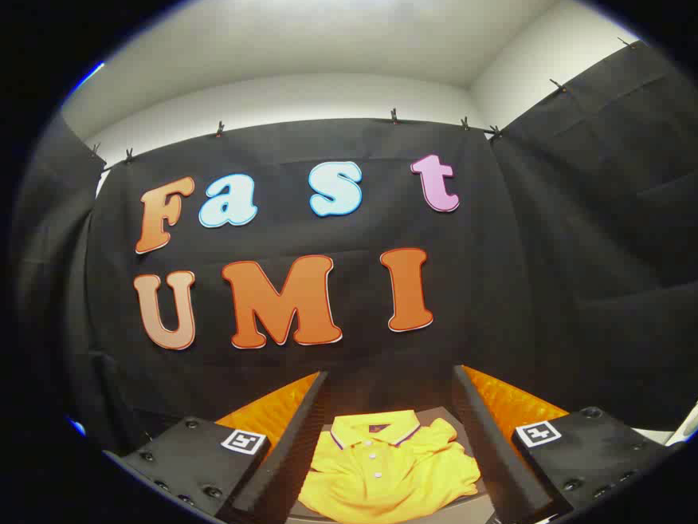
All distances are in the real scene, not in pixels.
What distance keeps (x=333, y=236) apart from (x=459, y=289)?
49.9 centimetres

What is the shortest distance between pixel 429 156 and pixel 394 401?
111.9cm

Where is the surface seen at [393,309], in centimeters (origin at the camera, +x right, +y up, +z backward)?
(14.4, -17.9, -84.4)

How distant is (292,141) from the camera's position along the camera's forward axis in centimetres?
99.4

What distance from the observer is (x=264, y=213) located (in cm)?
90.8

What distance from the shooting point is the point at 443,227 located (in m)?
0.930

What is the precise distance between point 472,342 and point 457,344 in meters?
0.060

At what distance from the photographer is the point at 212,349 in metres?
0.780

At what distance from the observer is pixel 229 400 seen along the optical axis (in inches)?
29.18

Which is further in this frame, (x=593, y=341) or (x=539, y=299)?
(x=539, y=299)

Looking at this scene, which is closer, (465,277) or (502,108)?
(465,277)

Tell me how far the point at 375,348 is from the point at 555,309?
28.41 inches

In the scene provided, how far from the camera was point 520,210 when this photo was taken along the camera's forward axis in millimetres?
961

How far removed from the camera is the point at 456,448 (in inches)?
11.10

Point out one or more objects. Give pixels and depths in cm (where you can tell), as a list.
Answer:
- yellow polo shirt (385,470)
- black cloth wall (549,289): 80.6 cm

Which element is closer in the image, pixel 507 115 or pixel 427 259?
pixel 427 259

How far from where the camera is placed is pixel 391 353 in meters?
0.812

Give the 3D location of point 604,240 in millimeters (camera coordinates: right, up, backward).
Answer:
(872, 98, -575)
